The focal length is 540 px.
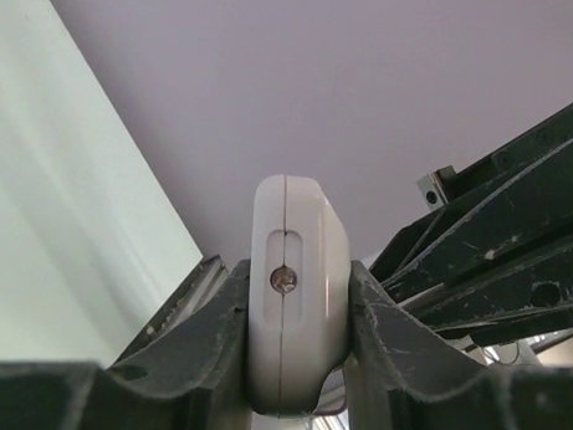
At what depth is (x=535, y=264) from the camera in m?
0.166

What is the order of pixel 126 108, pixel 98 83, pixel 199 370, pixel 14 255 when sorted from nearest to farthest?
pixel 199 370 < pixel 14 255 < pixel 98 83 < pixel 126 108

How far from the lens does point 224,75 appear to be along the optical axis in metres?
0.804

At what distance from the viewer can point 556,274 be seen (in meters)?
0.164

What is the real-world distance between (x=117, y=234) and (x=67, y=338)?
18.4cm

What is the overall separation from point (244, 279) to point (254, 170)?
2.312 feet

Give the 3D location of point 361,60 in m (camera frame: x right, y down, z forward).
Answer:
(0.111, -0.228, 0.782)

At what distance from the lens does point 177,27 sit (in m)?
0.796

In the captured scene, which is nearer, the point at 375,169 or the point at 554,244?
the point at 554,244

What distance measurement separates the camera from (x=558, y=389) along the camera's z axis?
0.033 meters

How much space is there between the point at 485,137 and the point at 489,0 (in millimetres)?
196

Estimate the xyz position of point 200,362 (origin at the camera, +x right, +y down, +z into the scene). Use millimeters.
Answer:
(-13, 22, 82)

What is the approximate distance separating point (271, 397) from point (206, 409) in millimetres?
35

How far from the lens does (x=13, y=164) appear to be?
491 millimetres

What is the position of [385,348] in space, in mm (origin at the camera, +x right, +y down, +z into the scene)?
(16, 22, 86)

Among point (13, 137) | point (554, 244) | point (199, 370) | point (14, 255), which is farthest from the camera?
point (13, 137)

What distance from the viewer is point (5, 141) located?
0.495 m

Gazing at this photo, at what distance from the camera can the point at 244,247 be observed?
856 mm

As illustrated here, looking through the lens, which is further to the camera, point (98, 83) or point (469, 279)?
point (98, 83)

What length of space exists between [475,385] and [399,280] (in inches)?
5.55

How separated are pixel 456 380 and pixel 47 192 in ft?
1.686

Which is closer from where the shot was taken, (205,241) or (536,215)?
(536,215)

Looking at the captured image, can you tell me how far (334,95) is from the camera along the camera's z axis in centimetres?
79.5
